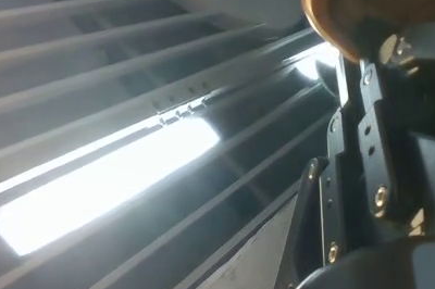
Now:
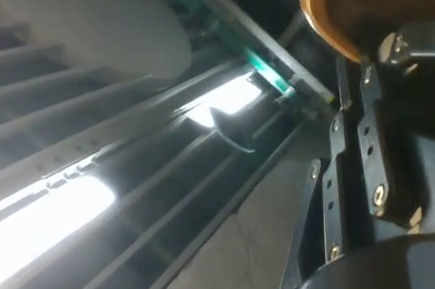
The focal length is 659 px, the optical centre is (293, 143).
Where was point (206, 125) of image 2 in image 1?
[311, 77]
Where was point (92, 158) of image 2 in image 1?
[203, 99]
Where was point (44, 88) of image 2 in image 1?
[164, 30]
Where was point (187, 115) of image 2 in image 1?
[295, 66]
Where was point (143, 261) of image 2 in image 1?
[240, 200]
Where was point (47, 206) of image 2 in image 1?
[159, 141]
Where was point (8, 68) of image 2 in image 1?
[134, 9]
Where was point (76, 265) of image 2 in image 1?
[181, 197]
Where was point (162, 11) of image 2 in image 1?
out of view
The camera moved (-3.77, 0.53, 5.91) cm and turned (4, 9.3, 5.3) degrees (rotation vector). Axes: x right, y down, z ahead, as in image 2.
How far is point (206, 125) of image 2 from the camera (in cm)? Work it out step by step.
In image 1: (311, 77)
Lens distortion: small
With the camera's turn undone = (311, 77) rotated by (-4, -9.3, -5.3) degrees = (200, 126)
Disparity in x = 200 - 206 = -6 px, too small to triangulate
Estimated depth ≈ 383.0 cm
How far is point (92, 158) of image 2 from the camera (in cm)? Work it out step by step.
In image 1: (203, 99)
Lens distortion: small
With the camera's turn undone = (203, 99) rotated by (-4, -9.3, -5.3) degrees = (89, 158)
Disparity in x = 89 - 92 = -3 px, too small to triangulate
Estimated depth ≈ 281.9 cm
